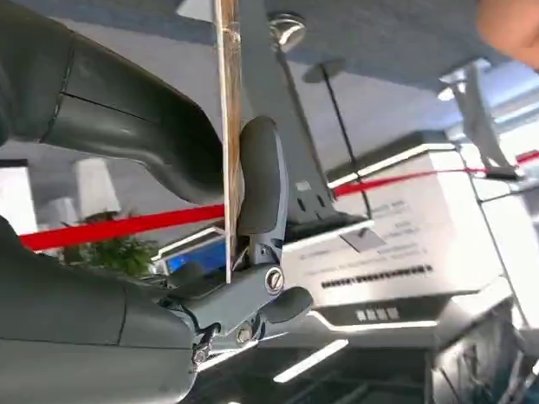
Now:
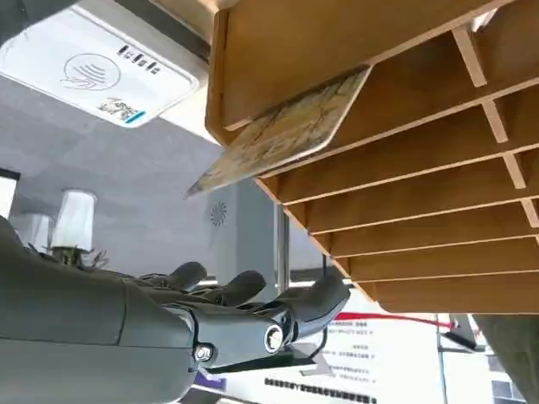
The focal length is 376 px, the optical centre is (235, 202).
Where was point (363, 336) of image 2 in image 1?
[402, 214]
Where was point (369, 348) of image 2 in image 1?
[411, 223]
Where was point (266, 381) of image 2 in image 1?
[323, 284]
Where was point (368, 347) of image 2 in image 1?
[410, 222]
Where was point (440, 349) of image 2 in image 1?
[479, 201]
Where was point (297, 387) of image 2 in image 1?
[353, 280]
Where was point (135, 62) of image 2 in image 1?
out of view
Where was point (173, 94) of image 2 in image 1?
out of view
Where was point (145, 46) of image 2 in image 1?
out of view
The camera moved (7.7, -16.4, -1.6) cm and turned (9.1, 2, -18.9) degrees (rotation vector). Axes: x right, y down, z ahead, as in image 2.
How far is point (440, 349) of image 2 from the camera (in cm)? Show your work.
Match in image 1: (479, 201)
Lens distortion: small
With the camera's turn undone = (479, 201) rotated by (-9.1, -2, 18.9) degrees = (445, 338)
Parallax in y = 338 - 349 = -11 px
Pixels from centre = 338 - 202 = 136 px
Depth = (focal length · move down - pixels from centre · move ahead) / parallax = (376 · (-16.4) - 136 · (-1.6)) / (-11) = (-6166.4 - (-217.6)) / (-11) = -5948.8 / (-11) = 540.8 cm
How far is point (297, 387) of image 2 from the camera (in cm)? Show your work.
Match in image 1: (353, 280)
Lens distortion: small
With the camera's turn undone = (353, 280) rotated by (-9.1, -2, 18.9) degrees = (302, 377)
Parallax in y = 377 - 387 = -10 px
Pixels from centre = 377 - 202 = 175 px
Depth = (focal length · move down - pixels from centre · move ahead) / parallax = (376 · (-16.4) - 175 · (-1.6)) / (-10) = (-6166.4 - (-280)) / (-10) = -5886.4 / (-10) = 588.6 cm
